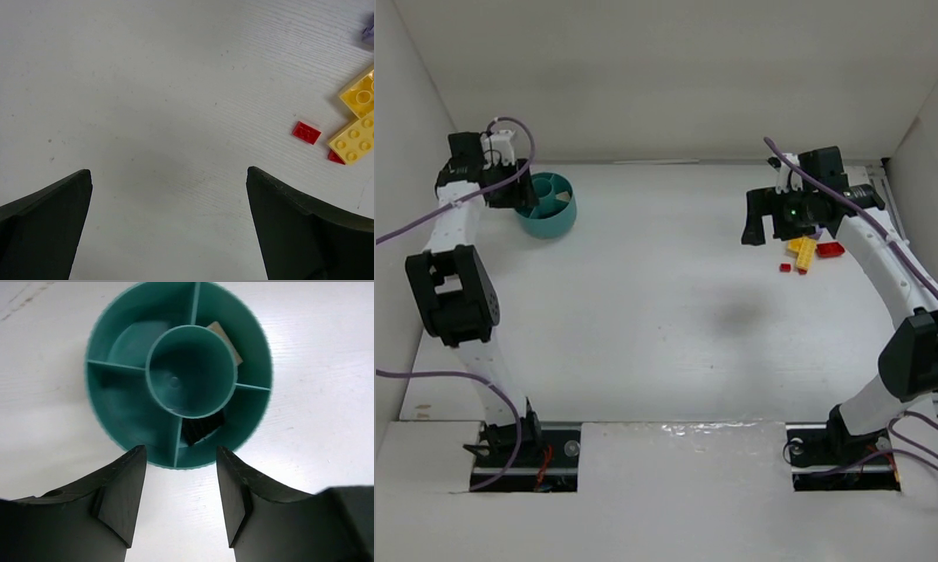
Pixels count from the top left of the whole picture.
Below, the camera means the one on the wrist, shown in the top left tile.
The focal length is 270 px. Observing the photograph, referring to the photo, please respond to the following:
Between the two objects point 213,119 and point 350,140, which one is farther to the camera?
point 213,119

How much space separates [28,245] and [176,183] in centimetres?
26.1

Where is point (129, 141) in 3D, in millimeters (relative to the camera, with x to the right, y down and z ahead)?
(-75, 1, 347)

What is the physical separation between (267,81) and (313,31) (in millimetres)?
66

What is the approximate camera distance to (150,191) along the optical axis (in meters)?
0.354

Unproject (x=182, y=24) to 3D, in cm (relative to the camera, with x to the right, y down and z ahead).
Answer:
(-0.5, -13.0, 30.2)

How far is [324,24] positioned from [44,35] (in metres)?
0.334

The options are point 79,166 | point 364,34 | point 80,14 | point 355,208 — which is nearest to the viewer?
point 364,34

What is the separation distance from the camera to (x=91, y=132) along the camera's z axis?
35.7 cm

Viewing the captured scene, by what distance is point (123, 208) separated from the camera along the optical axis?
37.0 centimetres

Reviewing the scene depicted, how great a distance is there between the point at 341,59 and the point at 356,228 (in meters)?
0.258

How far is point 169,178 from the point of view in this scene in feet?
1.130

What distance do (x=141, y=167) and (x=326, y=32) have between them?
0.846 ft

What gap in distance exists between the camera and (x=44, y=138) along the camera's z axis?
377mm

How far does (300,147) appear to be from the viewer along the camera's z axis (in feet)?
0.984

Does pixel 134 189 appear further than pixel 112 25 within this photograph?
Yes

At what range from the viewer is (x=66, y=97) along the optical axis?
355mm

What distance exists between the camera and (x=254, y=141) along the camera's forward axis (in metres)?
0.310

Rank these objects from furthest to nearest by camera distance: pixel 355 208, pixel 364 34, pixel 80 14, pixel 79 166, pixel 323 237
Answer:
pixel 79 166 → pixel 80 14 → pixel 355 208 → pixel 364 34 → pixel 323 237

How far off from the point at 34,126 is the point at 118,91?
144 mm

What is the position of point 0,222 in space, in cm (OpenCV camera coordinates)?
(-5.5, 2.4, 7.7)

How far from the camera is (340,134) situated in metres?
0.273

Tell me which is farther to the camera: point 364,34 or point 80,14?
point 80,14
